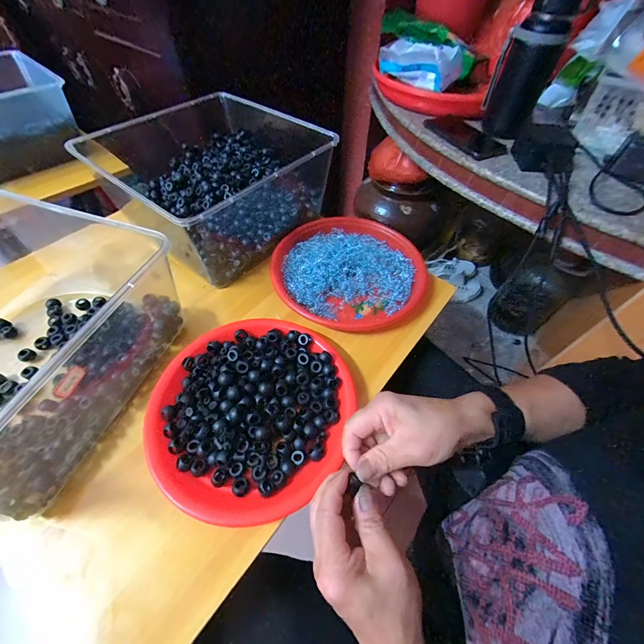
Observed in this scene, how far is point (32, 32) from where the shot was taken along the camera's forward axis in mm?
1008

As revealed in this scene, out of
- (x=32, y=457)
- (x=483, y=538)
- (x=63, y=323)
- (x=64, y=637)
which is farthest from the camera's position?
(x=63, y=323)

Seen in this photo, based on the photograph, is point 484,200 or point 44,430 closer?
point 44,430

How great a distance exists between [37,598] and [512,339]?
1115 mm

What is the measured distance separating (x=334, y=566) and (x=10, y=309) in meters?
0.559

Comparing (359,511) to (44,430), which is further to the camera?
(44,430)

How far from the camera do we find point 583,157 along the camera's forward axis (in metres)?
0.576

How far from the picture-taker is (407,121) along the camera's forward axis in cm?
66.9

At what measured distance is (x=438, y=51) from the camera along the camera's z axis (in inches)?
23.83

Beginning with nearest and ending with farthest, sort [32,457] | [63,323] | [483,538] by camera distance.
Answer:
[483,538] < [32,457] < [63,323]

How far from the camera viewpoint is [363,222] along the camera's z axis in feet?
1.801

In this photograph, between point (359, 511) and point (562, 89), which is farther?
point (562, 89)

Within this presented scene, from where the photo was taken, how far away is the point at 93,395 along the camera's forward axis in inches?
14.01

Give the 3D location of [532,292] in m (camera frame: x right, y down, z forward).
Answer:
(0.596, -0.082, 0.860)

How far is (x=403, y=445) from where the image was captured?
9.94 inches

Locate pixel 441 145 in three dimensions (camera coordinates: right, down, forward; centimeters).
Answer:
(24.0, -35.3, 60.7)

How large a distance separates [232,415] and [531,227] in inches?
22.79

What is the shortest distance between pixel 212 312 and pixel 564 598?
45.3cm

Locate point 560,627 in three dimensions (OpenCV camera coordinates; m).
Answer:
(0.124, 0.159, 0.158)

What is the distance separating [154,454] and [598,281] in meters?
0.966

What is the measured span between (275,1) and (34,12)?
32.06 inches

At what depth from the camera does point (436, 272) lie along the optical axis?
3.587 feet

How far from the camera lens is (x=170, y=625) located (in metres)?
0.264
